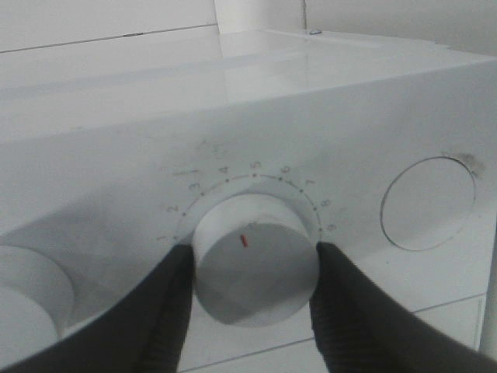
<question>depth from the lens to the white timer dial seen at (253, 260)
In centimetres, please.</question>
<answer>10.6cm.</answer>
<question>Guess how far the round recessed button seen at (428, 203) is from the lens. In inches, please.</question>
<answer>5.3in.</answer>
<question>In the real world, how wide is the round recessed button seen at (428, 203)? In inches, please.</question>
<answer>1.4in.</answer>
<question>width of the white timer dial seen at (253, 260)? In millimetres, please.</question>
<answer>34mm.</answer>
